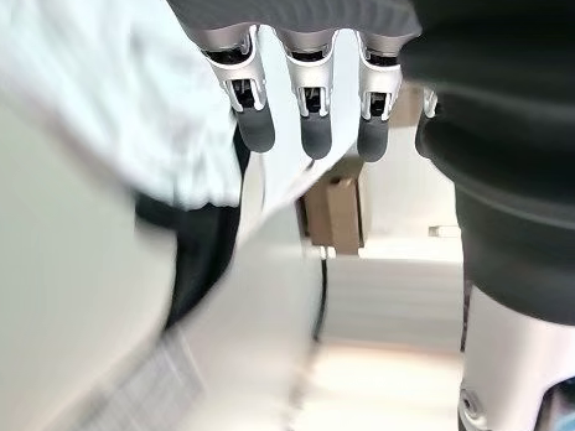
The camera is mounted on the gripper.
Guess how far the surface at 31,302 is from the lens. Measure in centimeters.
29.8 cm
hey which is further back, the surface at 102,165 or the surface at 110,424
The surface at 110,424
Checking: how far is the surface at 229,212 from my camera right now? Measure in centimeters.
47.0 cm
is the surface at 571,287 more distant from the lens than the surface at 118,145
No
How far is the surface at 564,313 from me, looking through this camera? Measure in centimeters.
7.6 cm
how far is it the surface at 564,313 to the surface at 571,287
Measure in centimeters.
0.9 cm
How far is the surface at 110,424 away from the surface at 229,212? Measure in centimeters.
73.1 cm
